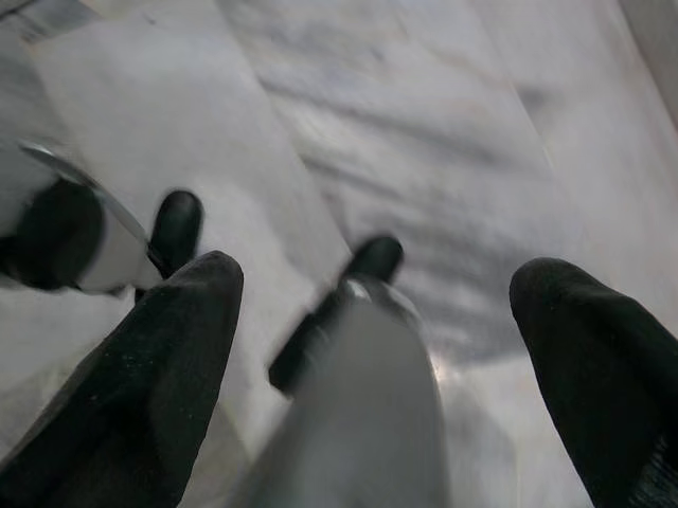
the spot at pixel (142, 374) or the spot at pixel (267, 188) nearer to camera
Format: JSON
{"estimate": "spot at pixel (142, 374)"}

Say the depth of the spot at pixel (59, 273). (in mm) Format: JSON
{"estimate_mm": 310}

Quick sanity check: the spot at pixel (141, 149) more than 300 mm out from the camera? Format: JSON
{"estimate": true}

